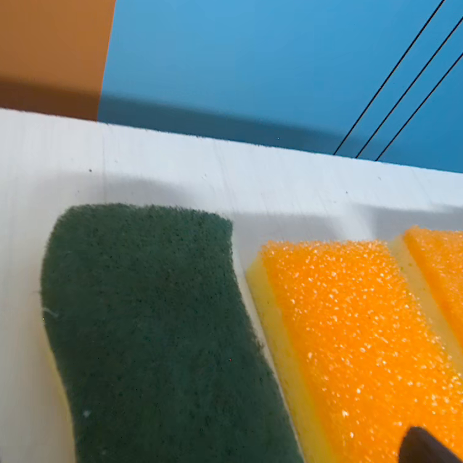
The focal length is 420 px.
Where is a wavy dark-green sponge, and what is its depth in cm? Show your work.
Position in the image: (167, 366)
Opposite edges: (69, 406), (278, 392)
Size in the image = sqrt((278 - 69)^2 + (406 - 392)^2) = 209 px
Physical size: about 6.3 cm
Distance = focal length * physical size / size in the image = 420 * 6.3 / 209 = 12.7 cm
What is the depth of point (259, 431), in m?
0.122
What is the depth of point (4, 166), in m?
0.181
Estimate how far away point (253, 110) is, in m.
0.496
